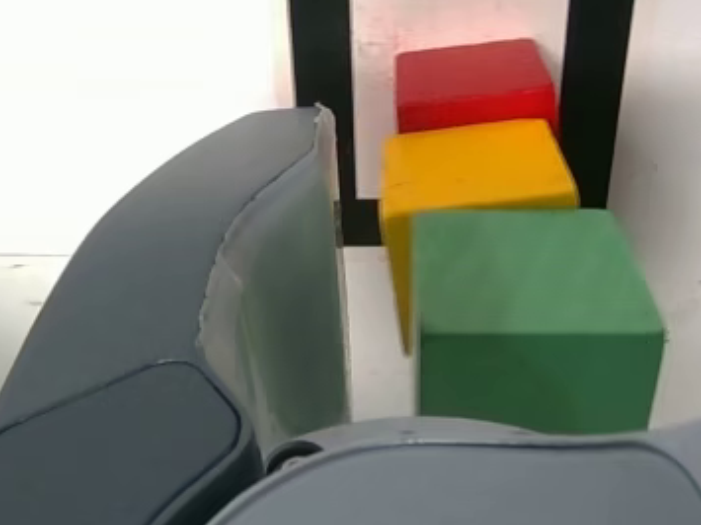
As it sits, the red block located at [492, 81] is 38 millimetres tall.
